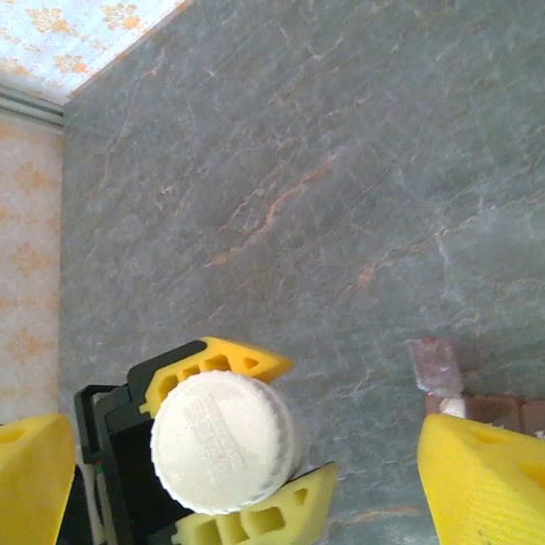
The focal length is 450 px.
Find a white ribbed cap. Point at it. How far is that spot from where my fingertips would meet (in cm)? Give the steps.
Where the fingertips would meet: pixel (247, 435), depth ≈ 9.3 cm
White ribbed cap: pixel (224, 442), depth ≈ 13.0 cm
Ahead = object depth − fingertip depth = 13.0 − 9.3 = 3.7 cm
Right of the fingertips ≈ -0.7 cm
Down from the fingertips ≈ 1.6 cm
Straight-line distance = √(ahead² + right² + down²) = √(3.7² + (-0.7)² + 1.6²) = 4.1 cm
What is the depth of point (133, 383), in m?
0.194
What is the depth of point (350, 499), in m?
0.339
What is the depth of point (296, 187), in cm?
39.6
